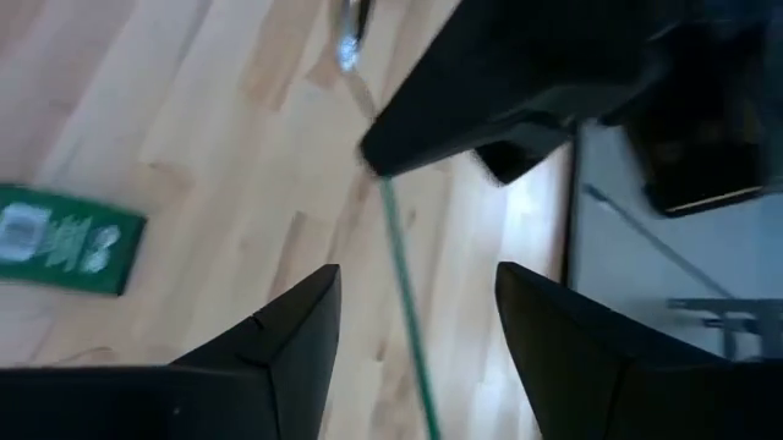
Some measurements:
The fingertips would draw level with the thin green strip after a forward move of 316 mm.
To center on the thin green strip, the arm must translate left.
